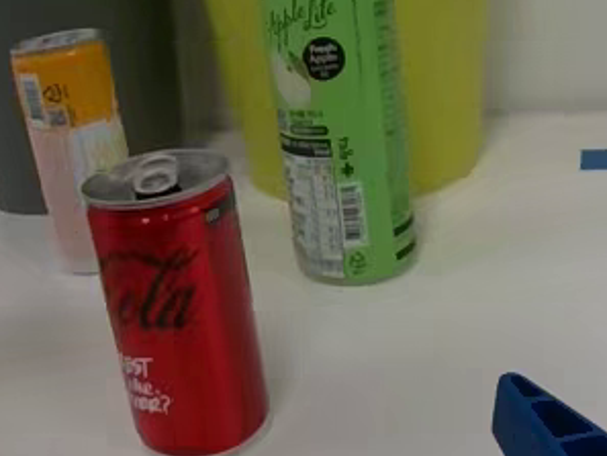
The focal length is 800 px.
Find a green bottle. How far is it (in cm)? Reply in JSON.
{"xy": [328, 11], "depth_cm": 35.2}
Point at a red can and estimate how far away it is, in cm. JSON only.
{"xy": [172, 260], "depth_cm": 26.0}
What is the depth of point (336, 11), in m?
0.351
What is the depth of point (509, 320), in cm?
34.6
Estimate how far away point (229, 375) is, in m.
0.281
